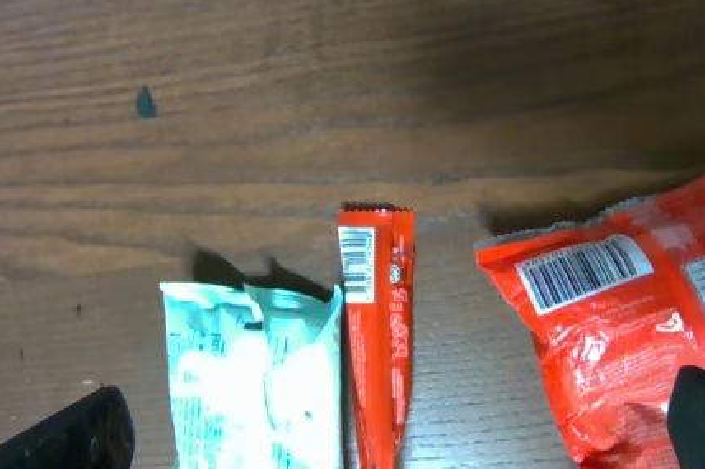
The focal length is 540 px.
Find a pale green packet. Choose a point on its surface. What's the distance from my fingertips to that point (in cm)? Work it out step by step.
Where the fingertips would meet: pixel (386, 425), depth: about 9.5 cm
Pale green packet: pixel (254, 336), depth: about 21.9 cm
Ahead = object depth - fingertip depth = 21.9 - 9.5 = 12.4 cm
Right of the fingertips: about -5.4 cm
Down from the fingertips: about 0.9 cm
Straight-line distance = sqrt(ahead^2 + right^2 + down^2) = sqrt(12.4^2 + (-5.4)^2 + 0.9^2) = 13.6 cm
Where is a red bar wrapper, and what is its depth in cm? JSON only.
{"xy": [639, 288], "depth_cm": 18.9}
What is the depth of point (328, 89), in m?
0.244
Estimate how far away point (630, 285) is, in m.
0.190
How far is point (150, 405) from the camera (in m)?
0.250
